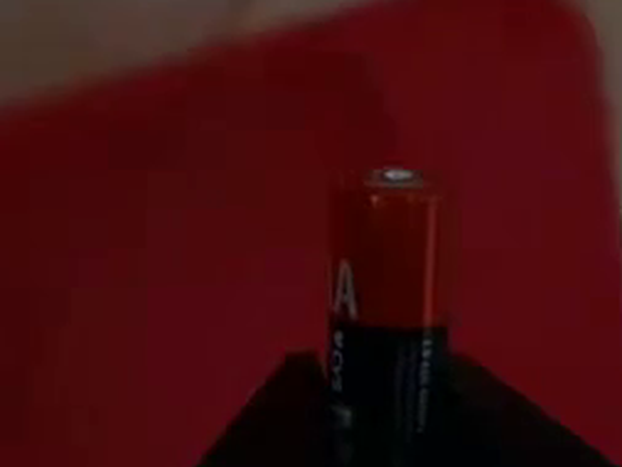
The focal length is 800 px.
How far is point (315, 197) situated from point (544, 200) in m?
0.062

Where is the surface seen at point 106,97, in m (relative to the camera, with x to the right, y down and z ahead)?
(-0.042, -0.028, 0.167)

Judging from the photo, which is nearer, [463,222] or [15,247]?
[15,247]

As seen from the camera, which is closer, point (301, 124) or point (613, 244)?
point (301, 124)

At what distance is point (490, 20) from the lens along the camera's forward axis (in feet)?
0.627

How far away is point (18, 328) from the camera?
170mm

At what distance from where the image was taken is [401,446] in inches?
3.38

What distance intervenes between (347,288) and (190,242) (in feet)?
0.321

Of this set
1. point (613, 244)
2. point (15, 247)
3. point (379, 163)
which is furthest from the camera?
point (613, 244)

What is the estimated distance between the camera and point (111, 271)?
0.174 m

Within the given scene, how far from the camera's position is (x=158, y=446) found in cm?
18.5

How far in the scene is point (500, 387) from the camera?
0.321 ft

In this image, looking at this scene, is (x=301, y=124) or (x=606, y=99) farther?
(x=606, y=99)

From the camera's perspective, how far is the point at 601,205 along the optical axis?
8.35 inches

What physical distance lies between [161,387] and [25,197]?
0.172ft

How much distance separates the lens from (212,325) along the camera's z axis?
18.4 centimetres

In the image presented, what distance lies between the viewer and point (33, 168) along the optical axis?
16.5 centimetres

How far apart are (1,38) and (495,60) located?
111 mm

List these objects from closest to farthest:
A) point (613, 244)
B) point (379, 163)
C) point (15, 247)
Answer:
point (15, 247) → point (379, 163) → point (613, 244)

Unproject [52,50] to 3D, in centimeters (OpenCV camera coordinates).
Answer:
(-5.2, -3.7, 16.2)

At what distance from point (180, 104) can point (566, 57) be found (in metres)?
0.097

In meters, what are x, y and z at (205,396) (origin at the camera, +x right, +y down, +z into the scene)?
(-0.025, 0.039, 0.187)
